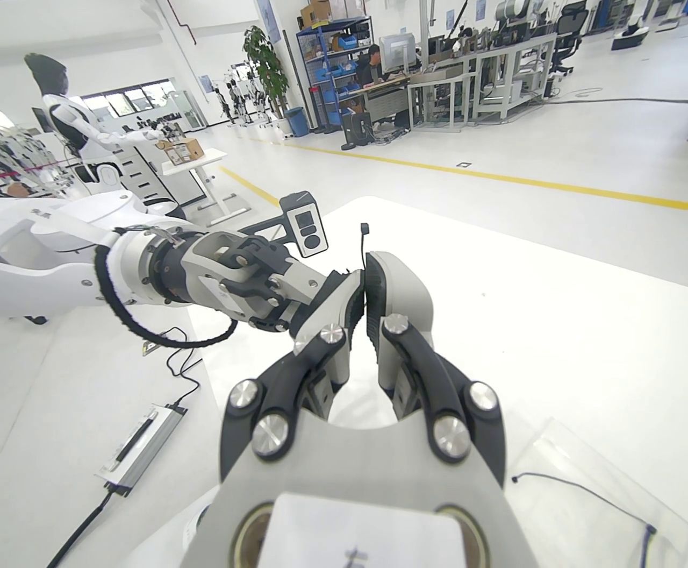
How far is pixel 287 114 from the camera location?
4693mm

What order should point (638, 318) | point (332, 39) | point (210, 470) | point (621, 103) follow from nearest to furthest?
point (638, 318) → point (210, 470) → point (621, 103) → point (332, 39)

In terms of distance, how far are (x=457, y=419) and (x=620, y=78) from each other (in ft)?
18.902

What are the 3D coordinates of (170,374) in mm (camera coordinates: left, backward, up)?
(1009, -1242, -565)

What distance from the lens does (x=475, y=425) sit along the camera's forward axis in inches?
2.40

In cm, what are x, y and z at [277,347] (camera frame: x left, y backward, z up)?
(15.0, -40.7, -13.9)

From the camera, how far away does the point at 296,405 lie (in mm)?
66

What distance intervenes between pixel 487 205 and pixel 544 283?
167.9 cm

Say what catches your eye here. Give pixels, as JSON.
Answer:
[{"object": "thin black zip tie", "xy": [365, 227]}]

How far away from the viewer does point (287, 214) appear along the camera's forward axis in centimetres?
24.3

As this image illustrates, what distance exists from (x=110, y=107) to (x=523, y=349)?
25.553ft

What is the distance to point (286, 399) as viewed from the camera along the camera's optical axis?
0.065m

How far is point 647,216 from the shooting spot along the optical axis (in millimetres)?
1424

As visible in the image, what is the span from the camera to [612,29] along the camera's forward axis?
14.178ft

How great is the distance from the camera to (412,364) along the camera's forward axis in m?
0.076

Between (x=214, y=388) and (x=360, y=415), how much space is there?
23.8cm

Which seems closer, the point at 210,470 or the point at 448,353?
the point at 448,353
